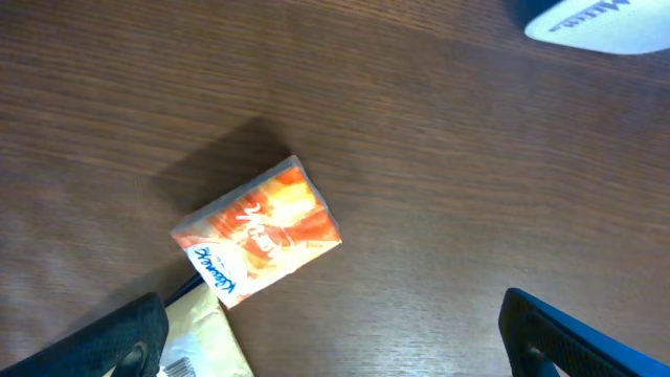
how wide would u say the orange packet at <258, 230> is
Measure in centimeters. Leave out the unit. 5.3
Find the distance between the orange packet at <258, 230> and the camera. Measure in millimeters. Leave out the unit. 173
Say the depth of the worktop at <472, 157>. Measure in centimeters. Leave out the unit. 21.3
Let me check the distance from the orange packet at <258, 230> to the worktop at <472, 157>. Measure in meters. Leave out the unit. 0.138
